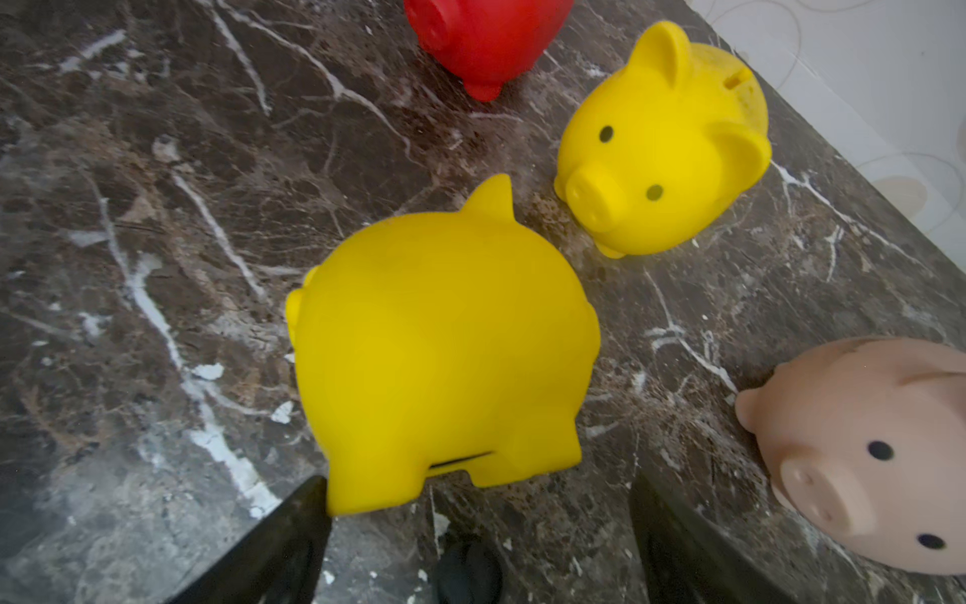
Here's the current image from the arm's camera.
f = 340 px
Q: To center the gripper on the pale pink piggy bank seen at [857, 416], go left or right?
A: Right.
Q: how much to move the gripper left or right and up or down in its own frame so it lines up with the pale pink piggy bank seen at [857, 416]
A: Right: 178 millimeters, down: 30 millimeters.
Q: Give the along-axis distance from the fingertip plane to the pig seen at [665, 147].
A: 110 millimeters.
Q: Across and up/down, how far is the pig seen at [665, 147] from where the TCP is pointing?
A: Right: 86 millimeters, up: 77 millimeters.
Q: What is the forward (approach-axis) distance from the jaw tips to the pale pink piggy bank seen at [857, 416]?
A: 60 millimeters.
